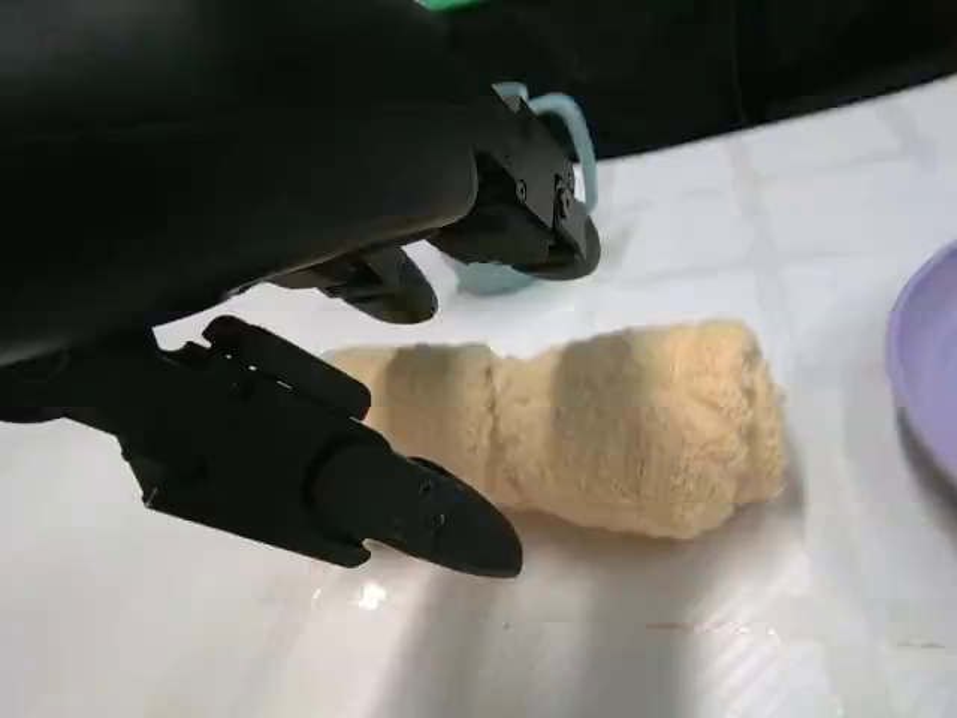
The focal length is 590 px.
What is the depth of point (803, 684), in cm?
14.4
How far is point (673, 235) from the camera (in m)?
0.342
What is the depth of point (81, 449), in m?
0.398
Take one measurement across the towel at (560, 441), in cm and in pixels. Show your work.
True size ~ 5.2 cm
Edges: (553, 349), (566, 519)
Size in the image = sqrt((566 - 553)**2 + (519 - 349)**2) = 170 px
